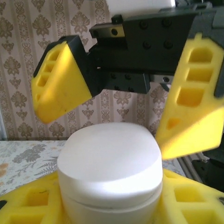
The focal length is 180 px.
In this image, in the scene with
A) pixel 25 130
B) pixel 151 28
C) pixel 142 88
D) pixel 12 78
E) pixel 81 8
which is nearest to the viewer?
pixel 151 28

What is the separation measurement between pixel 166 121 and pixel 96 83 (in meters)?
0.116

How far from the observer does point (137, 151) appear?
0.210ft

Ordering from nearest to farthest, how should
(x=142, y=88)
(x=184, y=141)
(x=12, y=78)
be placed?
(x=184, y=141) → (x=142, y=88) → (x=12, y=78)

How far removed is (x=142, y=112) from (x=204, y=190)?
662mm

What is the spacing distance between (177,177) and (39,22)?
72.2cm

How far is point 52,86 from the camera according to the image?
138 mm

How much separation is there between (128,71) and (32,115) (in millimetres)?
684

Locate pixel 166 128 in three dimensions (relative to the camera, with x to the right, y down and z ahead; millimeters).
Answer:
(25, 8, 83)

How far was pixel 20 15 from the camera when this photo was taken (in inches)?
24.98

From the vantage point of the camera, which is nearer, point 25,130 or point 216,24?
point 216,24

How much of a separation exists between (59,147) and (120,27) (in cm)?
58.8

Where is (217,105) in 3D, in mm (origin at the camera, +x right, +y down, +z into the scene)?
(44, -3, 76)

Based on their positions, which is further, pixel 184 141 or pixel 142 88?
pixel 142 88

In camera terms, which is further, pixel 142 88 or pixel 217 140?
pixel 142 88

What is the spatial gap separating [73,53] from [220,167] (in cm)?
41.8

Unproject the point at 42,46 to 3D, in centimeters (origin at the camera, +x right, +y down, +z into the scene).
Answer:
(-25.8, -24.1, 66.6)

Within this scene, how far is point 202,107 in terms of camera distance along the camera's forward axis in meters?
0.078

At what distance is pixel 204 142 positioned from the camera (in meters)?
0.086

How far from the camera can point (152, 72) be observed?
0.163m

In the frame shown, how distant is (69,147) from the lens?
71 mm

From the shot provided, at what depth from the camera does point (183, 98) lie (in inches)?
3.46

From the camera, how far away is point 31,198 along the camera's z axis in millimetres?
67
